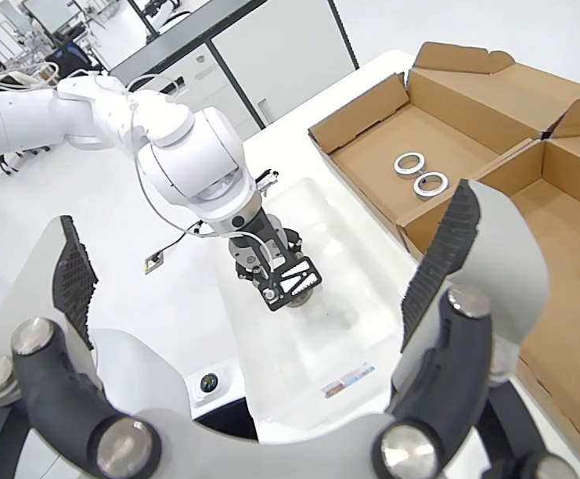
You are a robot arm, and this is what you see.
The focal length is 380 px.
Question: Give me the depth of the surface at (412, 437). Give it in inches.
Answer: 2.5

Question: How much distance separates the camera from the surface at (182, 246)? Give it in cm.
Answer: 209.4

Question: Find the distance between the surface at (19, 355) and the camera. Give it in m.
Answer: 0.075

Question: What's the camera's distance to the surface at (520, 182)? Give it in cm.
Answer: 51.0

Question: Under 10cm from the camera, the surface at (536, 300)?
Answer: yes

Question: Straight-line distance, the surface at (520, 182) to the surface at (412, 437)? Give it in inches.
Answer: 21.4

